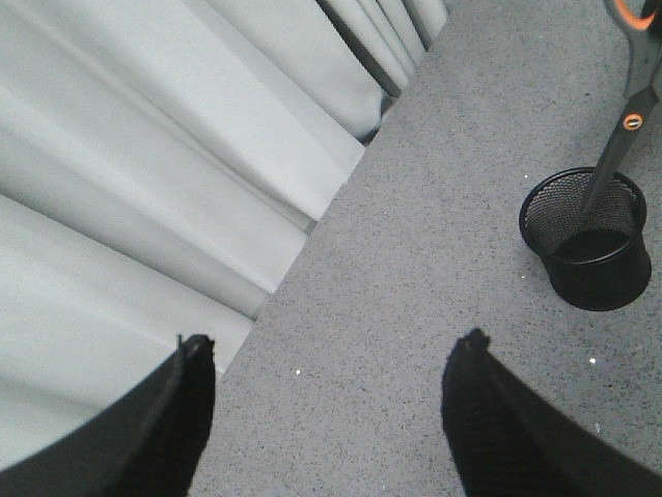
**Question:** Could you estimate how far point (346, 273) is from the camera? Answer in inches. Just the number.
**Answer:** 24.3

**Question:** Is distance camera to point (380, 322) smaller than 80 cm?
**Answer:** yep

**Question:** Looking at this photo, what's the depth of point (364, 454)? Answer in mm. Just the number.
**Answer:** 495

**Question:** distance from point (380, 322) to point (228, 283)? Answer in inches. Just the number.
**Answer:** 7.6

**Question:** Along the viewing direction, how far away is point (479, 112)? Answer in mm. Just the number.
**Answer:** 637

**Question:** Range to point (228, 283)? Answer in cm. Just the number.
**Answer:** 62.4

